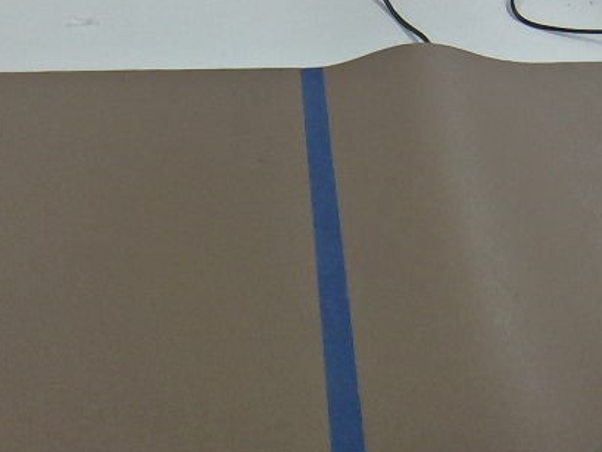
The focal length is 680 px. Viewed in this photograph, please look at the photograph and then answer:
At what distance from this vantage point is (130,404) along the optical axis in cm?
21.1

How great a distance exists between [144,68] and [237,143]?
232 millimetres

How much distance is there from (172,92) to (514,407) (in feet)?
0.64

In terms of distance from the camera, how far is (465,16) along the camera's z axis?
537 mm

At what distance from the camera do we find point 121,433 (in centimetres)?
20.5

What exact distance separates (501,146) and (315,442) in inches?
5.94

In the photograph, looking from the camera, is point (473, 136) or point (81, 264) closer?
point (81, 264)

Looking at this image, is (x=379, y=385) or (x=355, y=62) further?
(x=355, y=62)

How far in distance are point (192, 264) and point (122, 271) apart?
0.078 feet

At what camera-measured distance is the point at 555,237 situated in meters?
0.25

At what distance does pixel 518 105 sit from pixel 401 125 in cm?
5.6

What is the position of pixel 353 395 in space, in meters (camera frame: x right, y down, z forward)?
(0.017, 0.053, 0.211)

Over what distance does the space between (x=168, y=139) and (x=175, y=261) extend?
65 millimetres

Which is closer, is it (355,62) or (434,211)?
(434,211)

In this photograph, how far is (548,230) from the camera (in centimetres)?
25.5

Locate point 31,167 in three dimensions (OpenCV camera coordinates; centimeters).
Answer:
(-10.6, -2.3, 27.8)

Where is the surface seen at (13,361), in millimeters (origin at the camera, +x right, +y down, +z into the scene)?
(-91, 43, 222)

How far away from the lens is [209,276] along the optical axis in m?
0.24

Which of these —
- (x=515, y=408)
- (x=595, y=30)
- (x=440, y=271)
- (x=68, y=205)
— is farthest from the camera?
(x=595, y=30)

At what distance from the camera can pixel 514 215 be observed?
10.20 inches

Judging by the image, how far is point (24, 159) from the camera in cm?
28.1

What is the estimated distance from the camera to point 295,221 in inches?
10.18

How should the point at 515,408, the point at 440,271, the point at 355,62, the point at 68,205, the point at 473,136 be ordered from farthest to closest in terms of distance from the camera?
the point at 355,62 > the point at 473,136 > the point at 68,205 > the point at 440,271 > the point at 515,408
